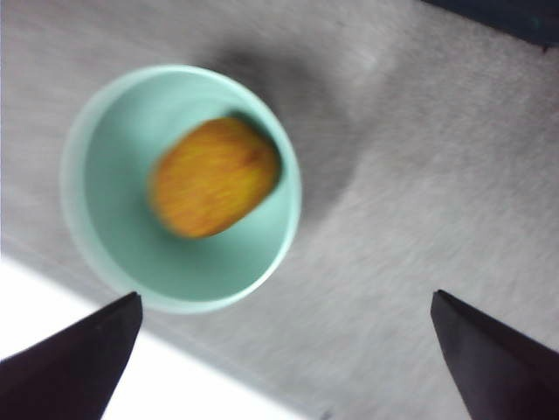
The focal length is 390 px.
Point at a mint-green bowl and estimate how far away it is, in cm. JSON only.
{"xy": [136, 115], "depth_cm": 21.2}
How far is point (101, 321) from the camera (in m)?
0.102
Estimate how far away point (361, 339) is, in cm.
24.7
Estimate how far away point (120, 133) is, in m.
0.212
